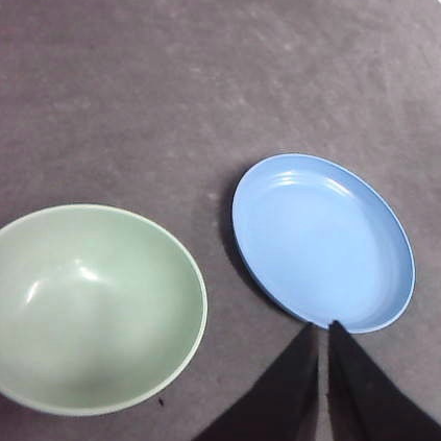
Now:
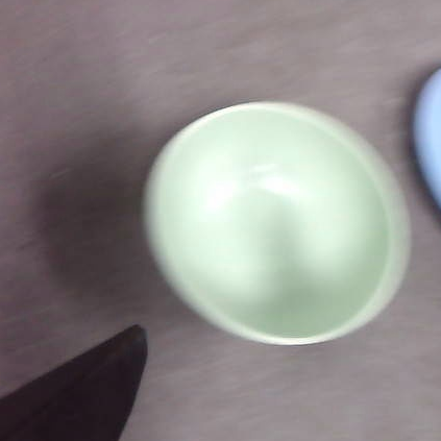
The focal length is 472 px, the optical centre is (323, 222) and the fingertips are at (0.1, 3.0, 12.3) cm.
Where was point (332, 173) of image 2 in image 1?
[148, 261]
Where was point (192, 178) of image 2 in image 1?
[0, 277]
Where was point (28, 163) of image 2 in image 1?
out of view
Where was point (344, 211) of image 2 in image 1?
[161, 292]
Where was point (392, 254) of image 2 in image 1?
[204, 323]
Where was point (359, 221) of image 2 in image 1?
[175, 299]
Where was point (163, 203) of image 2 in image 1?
out of view
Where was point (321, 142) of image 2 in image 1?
[138, 235]
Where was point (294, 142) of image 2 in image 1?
[110, 236]
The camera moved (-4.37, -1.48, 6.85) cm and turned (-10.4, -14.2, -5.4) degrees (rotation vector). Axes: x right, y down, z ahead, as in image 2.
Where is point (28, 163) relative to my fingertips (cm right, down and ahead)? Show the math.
Match in image 1: out of view, so can't triangulate
Depth by eye ≈ 27.4 cm
Right of the camera = (x - centre x) × depth / focal length = (28 - 323) × 27.4 / 472 = -17.1 cm
Down from the camera = (y - centre y) × depth / focal length = (163 - 222) × 27.4 / 472 = -3.4 cm
From the fingertips = (right, down, depth) - fingertips = (-17.1, -3.4, 27.4) - (0.1, 3.0, 12.3) = (-17.2, -6.4, 15.1) cm
Between the fingers? no
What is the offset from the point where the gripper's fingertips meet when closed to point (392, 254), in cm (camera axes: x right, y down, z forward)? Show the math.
Match in image 1: (204, 323)
Lens distortion: small
With the camera's turn undone = (204, 323) rotated by (10.4, 14.2, 5.4) degrees = (320, 228)
Parallax in x = 320 - 392 = -72 px
Pixels from centre = 320 - 323 = -3 px
Depth = (focal length × move right - pixels from centre × move ahead) / parallax = (472 × (-4.37) - (-3) × 6.85) / (-72) = (-2062.64 - (-20.55)) / (-72) = -2042.09 / (-72) = 28.4 cm
Right of the camera = (x - centre x) × depth / focal length = (392 - 323) × 28.4 / 472 = 4.2 cm
Down from the camera = (y - centre y) × depth / focal length = (254 - 222) × 28.4 / 472 = 1.9 cm
From the fingertips = (right, down, depth) - fingertips = (4.2, 1.9, 28.4) - (0.1, 3.0, 12.3) = (4.1, -1.1, 16.1) cm
Between the fingers? no
